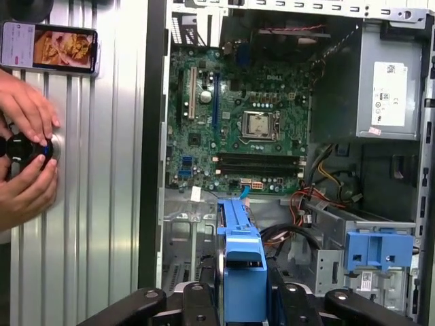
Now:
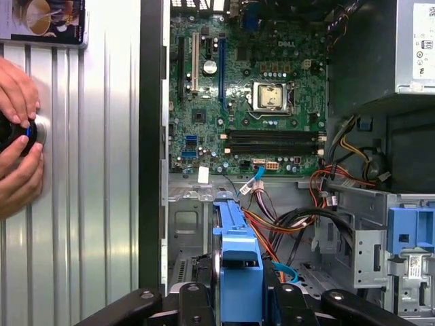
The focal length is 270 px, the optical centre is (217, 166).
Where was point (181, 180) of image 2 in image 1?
[177, 195]
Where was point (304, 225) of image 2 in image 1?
[282, 239]
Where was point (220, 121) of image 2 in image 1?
[213, 145]
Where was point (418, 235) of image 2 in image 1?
[369, 255]
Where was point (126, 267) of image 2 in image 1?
[127, 268]
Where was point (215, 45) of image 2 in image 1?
[211, 77]
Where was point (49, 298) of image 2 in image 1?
[59, 293]
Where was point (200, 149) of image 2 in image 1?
[195, 168]
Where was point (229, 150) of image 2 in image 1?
[220, 171]
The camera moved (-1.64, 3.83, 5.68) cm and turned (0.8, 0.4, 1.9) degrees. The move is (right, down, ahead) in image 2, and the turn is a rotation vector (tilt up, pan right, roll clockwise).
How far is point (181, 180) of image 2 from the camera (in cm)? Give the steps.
In image 1: (177, 195)
Lens distortion: small
With the camera's turn undone = (177, 195) rotated by (-0.8, -0.4, -1.9) degrees = (176, 200)
Parallax in y = 200 - 180 = 20 px
Pixels from centre = 200 - 166 = 34 px
Depth = (focal length · move down - pixels from centre · move ahead) / parallax = (270 · 3.83 - 34 · 5.68) / 20 = (1034.1 - 193.12) / 20 = 840.98 / 20 = 42.0 cm
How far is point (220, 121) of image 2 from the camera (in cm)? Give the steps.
In image 1: (213, 145)
Lens distortion: small
With the camera's turn undone = (213, 145) rotated by (-0.8, -0.4, -1.9) degrees = (210, 149)
Parallax in y = 149 - 121 = 28 px
Pixels from centre = 149 - 166 = -17 px
Depth = (focal length · move down - pixels from centre · move ahead) / parallax = (270 · 3.83 - (-17) · 5.68) / 28 = (1034.1 - (-96.56)) / 28 = 1130.66 / 28 = 40.4 cm
